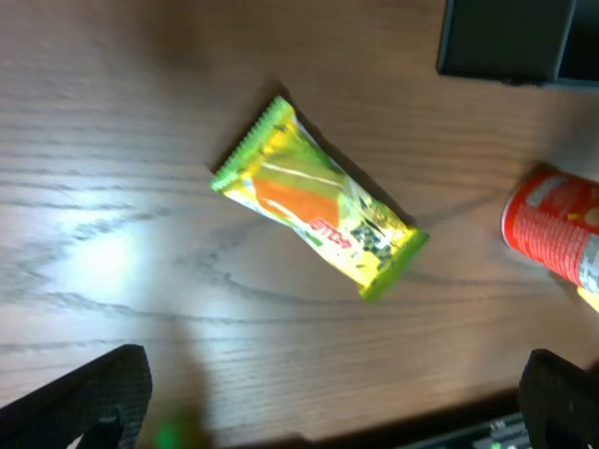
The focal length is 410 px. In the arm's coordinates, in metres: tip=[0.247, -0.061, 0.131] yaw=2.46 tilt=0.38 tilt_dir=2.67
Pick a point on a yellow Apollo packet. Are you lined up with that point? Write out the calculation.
Yellow Apollo packet: pixel (281, 176)
Where the gripper would land: (238, 202)
Offset right in the image: about 0.021 m
Offset up in the image: about 0.013 m
Image right, in the arm's axes = (cos(yaw), sin(yaw)) = (cos(2.46), sin(2.46)) = (-0.777, 0.630)
Image up, in the arm's axes = (-sin(yaw), cos(yaw)) = (-0.630, -0.777)
Move = offset right * image right + offset up * image up = 0.021 * (-0.777, 0.630) + 0.013 * (-0.630, -0.777) = (-0.025, 0.003) m
New position = tip + move = (0.247, -0.061) + (-0.025, 0.003) = (0.222, -0.058) m
Length of the move = sqrt((-0.025)^2 + 0.003^2) = 0.025 m
Lined up (within 0.02 m)? 0.025 >= 0.02, so no
